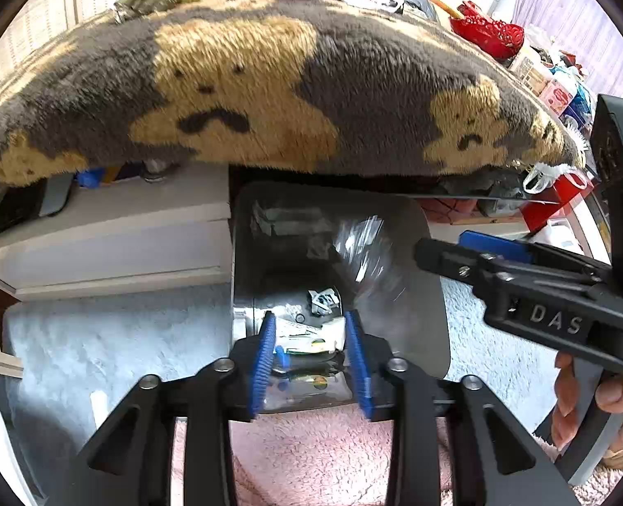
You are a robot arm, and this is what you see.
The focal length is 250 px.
**In this image, which is closer: the spot at x=457, y=224 or the spot at x=111, y=285?**
the spot at x=111, y=285

**In this image, which is closer: the spot at x=240, y=250 or the spot at x=221, y=172?**
the spot at x=240, y=250

**In this image, which is closer: the spot at x=470, y=300 or the spot at x=246, y=350?**
the spot at x=246, y=350

**I'd like to know the distance between the spot at x=246, y=350 and the spot at x=470, y=300.**
57.7 cm

**Find out if the spot at x=278, y=138 is farther than 22 cm from the camera
True or false?**
false

**From the spot at x=457, y=224, how far is the spot at x=221, y=172?**
47.8 cm

**What's the spatial distance between the spot at x=278, y=138 and the spot at x=240, y=250?**
9.2 cm

